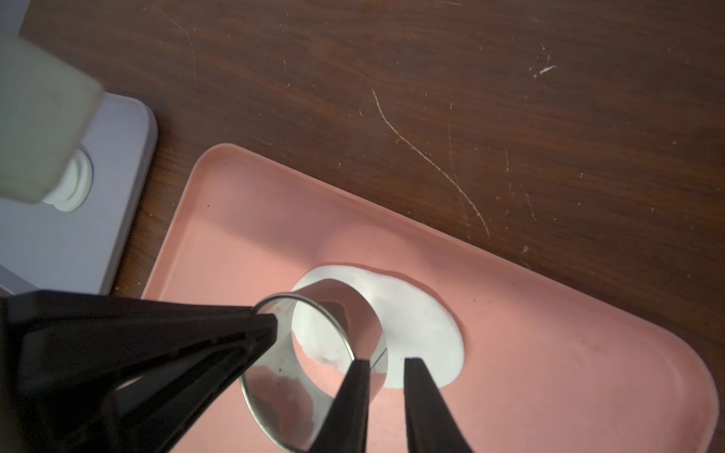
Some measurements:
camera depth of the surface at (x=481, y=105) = 0.196 m
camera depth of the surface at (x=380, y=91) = 0.217 m
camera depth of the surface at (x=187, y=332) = 0.091 m
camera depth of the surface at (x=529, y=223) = 0.178 m
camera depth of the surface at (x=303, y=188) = 0.219 m
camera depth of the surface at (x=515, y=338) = 0.168 m
